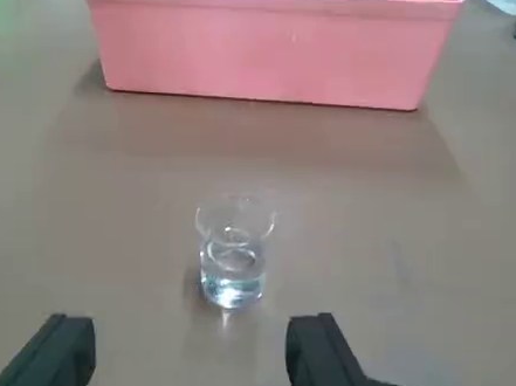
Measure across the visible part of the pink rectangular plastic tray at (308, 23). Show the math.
Physical size ~ 29.9 cm
Edges: (91, 7), (448, 32)
Apparent size = sqrt((448 - 91)**2 + (32 - 7)**2) = 358 px
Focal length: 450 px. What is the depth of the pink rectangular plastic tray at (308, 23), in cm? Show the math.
Distance from the camera = focal length * physical size / apparent size = 450 * 29.9 / 358 = 37.6 cm
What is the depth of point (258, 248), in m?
0.272
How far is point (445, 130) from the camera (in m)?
0.393
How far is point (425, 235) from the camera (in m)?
0.284
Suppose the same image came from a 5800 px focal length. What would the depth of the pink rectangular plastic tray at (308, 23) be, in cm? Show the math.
Distance from the camera = focal length * physical size / apparent size = 5800 * 29.9 / 358 = 484.4 cm
